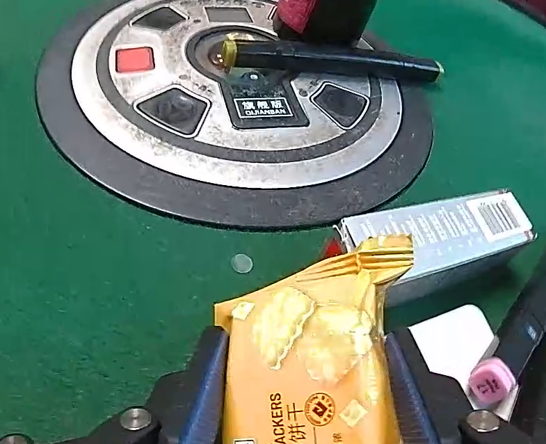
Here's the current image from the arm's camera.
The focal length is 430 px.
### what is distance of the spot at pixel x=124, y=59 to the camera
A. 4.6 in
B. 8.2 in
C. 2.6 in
B. 8.2 in

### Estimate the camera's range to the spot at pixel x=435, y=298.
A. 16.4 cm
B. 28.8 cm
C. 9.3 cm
A. 16.4 cm

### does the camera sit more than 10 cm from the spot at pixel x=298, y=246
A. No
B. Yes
B. Yes

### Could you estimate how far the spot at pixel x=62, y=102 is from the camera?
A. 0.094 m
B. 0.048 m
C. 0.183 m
C. 0.183 m

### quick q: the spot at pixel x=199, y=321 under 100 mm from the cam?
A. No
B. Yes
A. No

